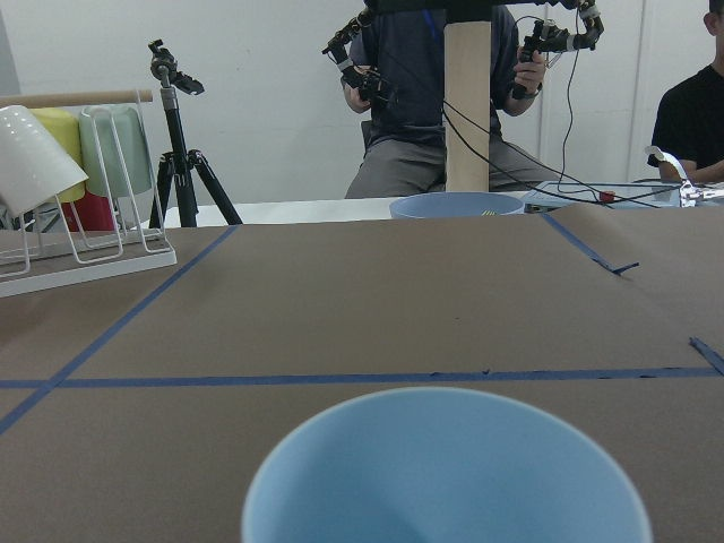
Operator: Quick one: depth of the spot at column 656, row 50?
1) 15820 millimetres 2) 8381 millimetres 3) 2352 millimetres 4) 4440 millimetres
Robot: 3
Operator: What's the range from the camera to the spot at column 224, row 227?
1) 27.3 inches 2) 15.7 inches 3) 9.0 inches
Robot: 1
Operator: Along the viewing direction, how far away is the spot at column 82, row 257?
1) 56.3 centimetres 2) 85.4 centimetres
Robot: 1
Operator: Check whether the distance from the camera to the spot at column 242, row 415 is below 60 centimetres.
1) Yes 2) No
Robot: 1
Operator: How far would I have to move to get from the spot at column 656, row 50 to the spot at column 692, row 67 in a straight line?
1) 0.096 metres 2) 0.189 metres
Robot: 2
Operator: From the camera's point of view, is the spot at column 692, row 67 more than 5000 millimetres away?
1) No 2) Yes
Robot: 1
